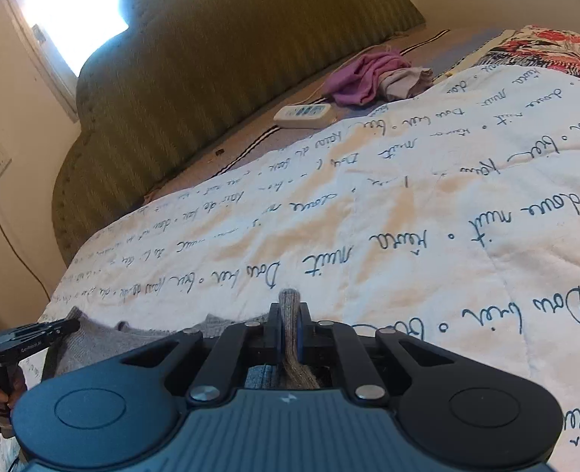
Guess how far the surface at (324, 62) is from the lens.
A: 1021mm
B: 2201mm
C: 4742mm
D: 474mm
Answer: A
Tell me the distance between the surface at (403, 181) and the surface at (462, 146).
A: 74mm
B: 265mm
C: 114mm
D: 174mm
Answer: A
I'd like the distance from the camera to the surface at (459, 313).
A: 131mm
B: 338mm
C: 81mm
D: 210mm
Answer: A
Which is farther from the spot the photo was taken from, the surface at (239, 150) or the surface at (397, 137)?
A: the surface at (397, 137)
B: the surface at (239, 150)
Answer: B
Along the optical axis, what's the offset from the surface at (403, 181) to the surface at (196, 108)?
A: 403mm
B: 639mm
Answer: B
